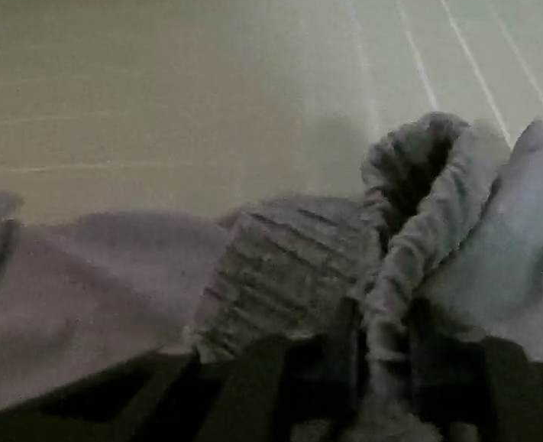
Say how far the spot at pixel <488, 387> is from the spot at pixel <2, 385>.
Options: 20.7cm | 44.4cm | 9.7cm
20.7cm

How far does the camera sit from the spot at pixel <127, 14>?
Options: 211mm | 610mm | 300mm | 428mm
428mm

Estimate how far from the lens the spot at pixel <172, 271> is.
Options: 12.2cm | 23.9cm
23.9cm

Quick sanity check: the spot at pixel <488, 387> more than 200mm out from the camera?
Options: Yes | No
No

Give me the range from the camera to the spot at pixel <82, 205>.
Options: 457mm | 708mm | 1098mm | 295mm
295mm

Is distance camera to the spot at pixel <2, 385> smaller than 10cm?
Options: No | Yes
No

